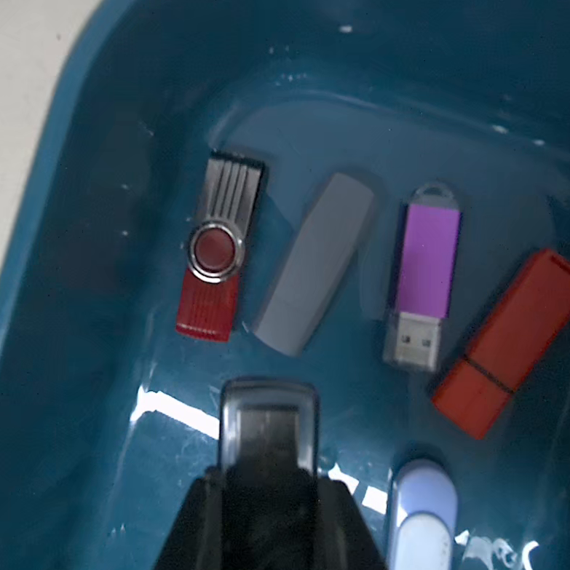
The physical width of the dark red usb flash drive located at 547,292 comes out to 1.9cm.
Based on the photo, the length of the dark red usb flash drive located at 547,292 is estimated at 5.6cm.
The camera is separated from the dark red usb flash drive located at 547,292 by 14.7cm.
